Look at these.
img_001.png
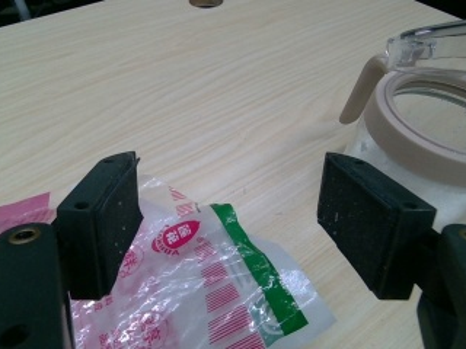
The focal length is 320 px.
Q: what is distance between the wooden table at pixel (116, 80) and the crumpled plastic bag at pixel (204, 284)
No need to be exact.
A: 0.25 meters.
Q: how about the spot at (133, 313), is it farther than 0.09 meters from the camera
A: Yep.
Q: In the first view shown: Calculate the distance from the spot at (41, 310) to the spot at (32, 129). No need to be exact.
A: 0.27 meters.
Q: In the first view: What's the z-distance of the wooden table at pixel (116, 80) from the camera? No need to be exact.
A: 0.32 meters.
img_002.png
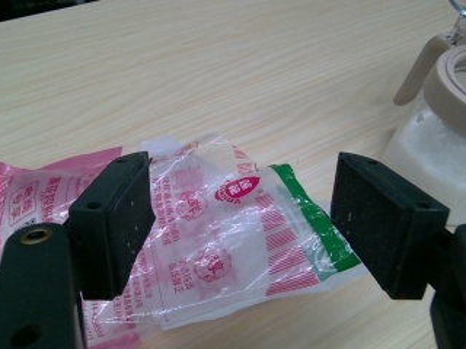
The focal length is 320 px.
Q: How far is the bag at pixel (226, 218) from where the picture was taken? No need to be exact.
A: 0.18 meters.
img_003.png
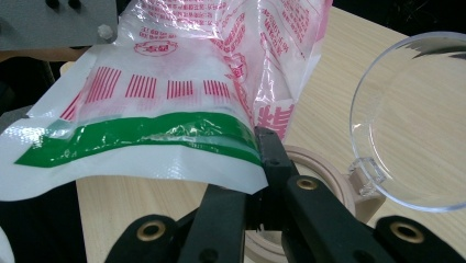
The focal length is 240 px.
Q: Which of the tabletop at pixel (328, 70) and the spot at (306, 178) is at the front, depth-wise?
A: The spot at (306, 178).
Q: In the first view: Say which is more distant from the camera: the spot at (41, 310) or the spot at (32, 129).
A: The spot at (32, 129).
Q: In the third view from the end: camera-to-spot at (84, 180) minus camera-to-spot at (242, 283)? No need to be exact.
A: -0.07 meters.
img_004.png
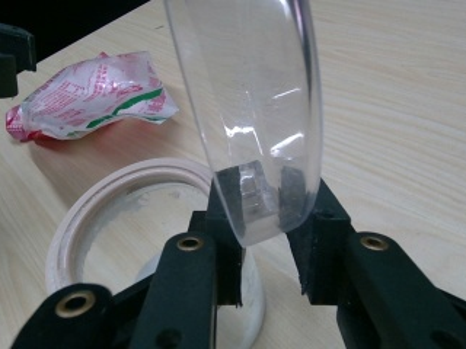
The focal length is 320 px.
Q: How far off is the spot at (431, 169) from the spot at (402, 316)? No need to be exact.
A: 0.21 meters.
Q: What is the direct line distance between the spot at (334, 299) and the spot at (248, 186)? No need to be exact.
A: 0.04 meters.
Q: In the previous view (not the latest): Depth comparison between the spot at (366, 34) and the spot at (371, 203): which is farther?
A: The spot at (366, 34).
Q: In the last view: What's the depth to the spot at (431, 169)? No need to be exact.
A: 0.22 meters.
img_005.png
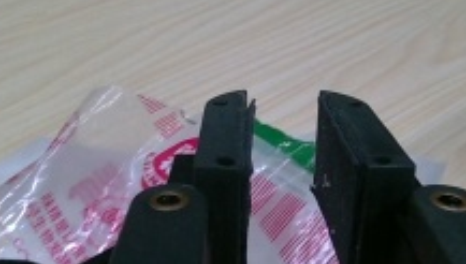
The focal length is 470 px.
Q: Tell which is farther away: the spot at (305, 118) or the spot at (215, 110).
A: The spot at (305, 118).
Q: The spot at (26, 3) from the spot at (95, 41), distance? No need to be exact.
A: 0.07 meters.
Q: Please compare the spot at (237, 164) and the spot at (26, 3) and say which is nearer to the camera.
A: The spot at (237, 164).
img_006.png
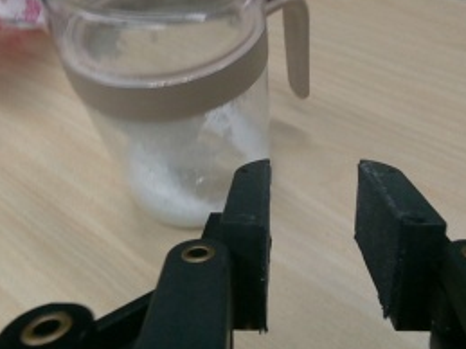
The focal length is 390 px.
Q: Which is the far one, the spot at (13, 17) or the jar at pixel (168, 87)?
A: The spot at (13, 17).
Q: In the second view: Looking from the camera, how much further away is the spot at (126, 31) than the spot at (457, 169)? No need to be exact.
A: 0.20 meters.
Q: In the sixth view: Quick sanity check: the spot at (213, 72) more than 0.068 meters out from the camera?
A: Yep.
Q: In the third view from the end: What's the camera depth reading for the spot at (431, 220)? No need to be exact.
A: 0.20 meters.
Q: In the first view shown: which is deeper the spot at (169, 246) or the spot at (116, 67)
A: The spot at (116, 67).
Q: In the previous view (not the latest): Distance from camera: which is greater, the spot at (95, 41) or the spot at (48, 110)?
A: The spot at (95, 41).
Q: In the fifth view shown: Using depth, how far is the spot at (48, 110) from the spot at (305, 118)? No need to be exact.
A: 0.14 meters.
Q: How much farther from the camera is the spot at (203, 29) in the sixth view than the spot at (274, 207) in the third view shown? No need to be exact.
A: 0.05 meters.
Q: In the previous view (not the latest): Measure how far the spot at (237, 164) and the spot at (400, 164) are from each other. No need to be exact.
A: 0.03 meters.
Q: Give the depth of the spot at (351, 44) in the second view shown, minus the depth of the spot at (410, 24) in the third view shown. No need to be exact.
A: -1.20 meters.
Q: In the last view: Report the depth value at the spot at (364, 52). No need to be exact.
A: 0.28 meters.
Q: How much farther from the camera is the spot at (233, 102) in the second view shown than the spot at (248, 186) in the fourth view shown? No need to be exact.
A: 0.22 meters.
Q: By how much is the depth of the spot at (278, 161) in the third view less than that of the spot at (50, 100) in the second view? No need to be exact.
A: 0.21 meters.
